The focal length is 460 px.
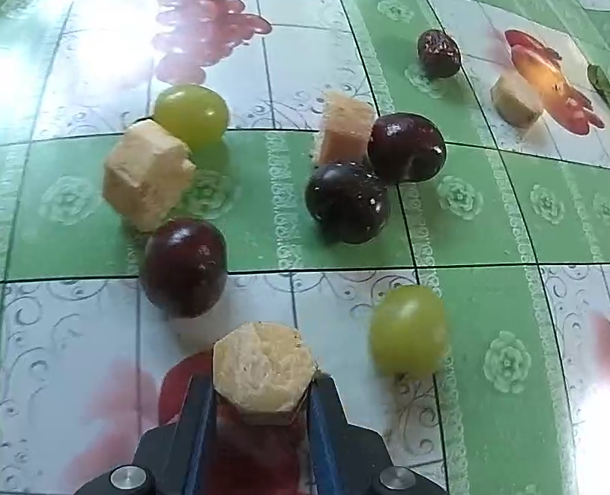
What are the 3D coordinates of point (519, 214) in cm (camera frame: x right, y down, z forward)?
(9.6, -1.6, 19.0)

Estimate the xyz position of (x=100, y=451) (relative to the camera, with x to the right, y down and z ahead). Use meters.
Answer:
(-0.058, 0.059, 0.114)

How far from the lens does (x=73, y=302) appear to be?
5.18 inches

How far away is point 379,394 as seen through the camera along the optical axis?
5.56 inches

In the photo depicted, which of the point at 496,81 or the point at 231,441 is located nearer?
the point at 231,441

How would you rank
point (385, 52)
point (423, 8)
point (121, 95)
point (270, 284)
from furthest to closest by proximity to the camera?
point (423, 8) > point (385, 52) > point (121, 95) > point (270, 284)

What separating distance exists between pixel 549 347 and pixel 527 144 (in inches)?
4.13

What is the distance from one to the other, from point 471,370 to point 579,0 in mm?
403

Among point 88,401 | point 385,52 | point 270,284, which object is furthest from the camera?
point 385,52

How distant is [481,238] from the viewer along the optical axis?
0.178 meters

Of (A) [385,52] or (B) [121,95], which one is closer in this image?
(B) [121,95]

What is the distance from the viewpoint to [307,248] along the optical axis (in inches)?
6.20

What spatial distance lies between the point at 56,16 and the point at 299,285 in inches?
7.04

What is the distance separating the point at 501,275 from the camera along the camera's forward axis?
6.81 inches

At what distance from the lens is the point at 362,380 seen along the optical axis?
142 millimetres

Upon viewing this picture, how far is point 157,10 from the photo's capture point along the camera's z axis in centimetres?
19.8

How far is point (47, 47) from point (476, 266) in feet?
0.686

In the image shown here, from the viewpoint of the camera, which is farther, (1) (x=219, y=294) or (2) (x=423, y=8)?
(2) (x=423, y=8)

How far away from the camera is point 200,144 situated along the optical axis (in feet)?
0.509

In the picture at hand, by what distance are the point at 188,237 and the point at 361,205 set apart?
2.20 inches

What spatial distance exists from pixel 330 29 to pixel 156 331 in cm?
16.9

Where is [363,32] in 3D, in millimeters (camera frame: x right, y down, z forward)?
(32, -111, 220)

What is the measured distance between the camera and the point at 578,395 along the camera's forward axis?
0.521 ft
